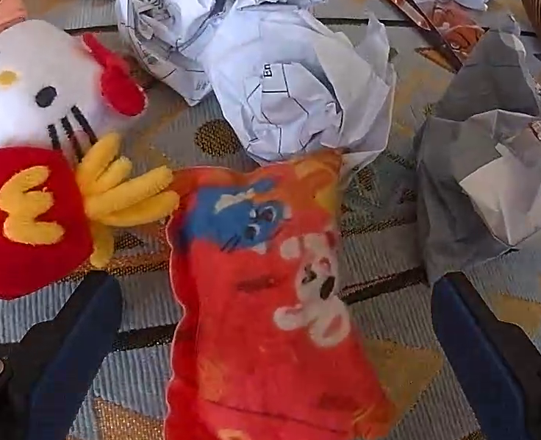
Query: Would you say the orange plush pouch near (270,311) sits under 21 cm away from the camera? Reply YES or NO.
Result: YES
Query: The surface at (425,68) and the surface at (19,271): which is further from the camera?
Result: surface at (425,68)
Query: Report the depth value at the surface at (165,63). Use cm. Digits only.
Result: 14.8
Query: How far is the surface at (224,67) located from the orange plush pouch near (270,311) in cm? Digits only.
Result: 7.4
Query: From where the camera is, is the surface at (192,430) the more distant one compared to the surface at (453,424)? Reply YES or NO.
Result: NO
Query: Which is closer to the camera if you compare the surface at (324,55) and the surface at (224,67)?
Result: surface at (324,55)
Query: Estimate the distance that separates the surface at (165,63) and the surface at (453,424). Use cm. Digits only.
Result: 15.4
